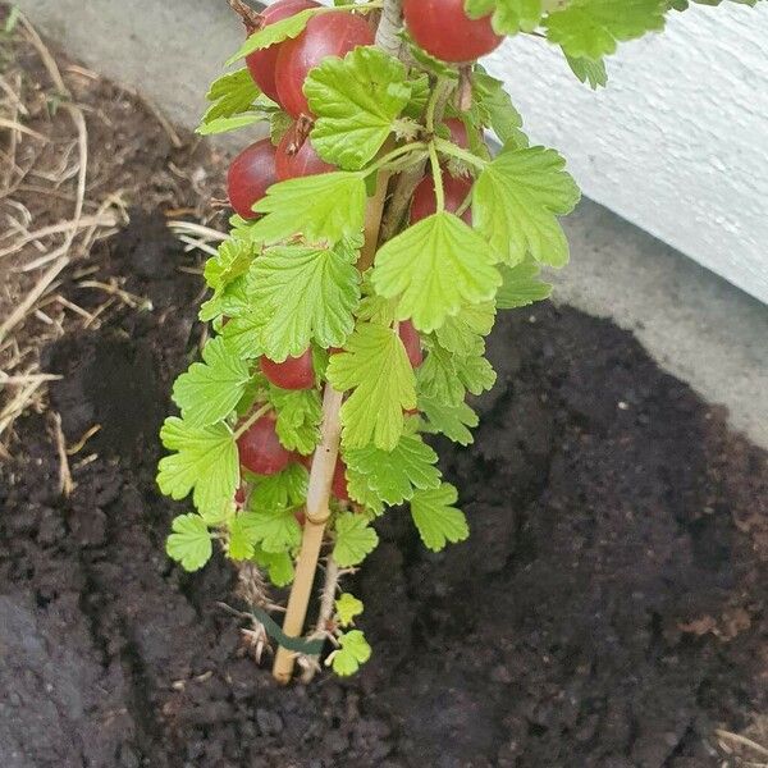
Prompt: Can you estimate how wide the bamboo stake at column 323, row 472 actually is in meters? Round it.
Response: 0.01 metres

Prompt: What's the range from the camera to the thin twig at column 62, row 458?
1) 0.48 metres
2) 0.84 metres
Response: 2

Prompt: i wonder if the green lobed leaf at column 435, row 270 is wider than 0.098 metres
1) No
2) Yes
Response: 1

